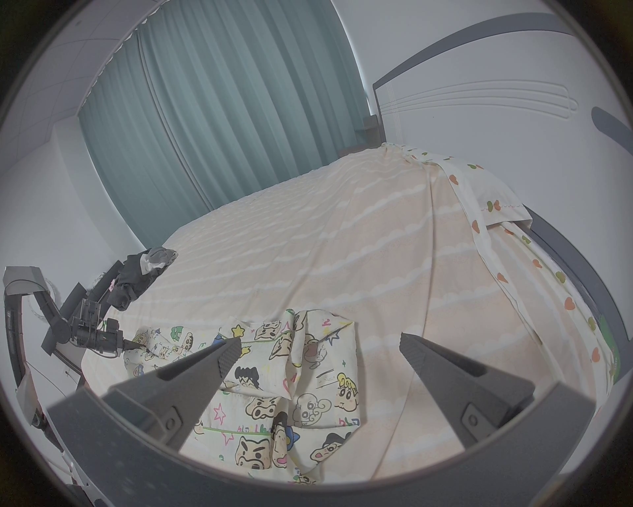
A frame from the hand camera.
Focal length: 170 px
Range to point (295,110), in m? 1.12 m
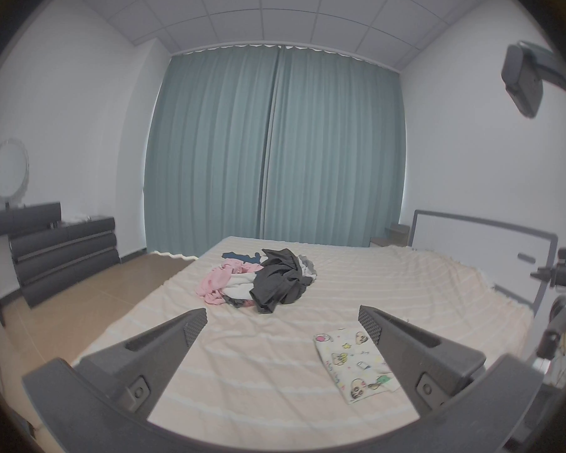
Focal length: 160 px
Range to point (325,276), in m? 0.83 m
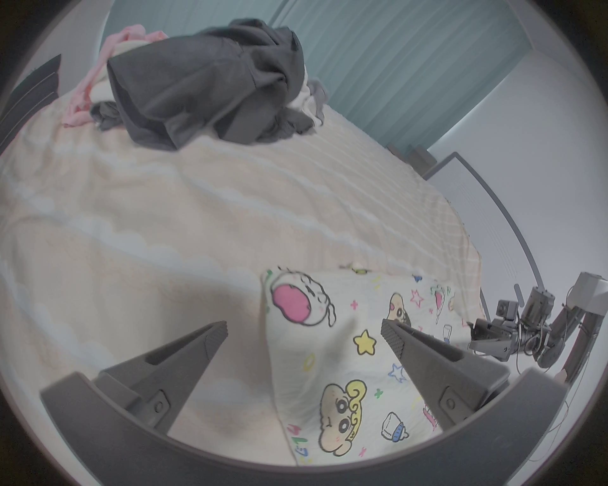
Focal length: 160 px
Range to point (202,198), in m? 0.13 m
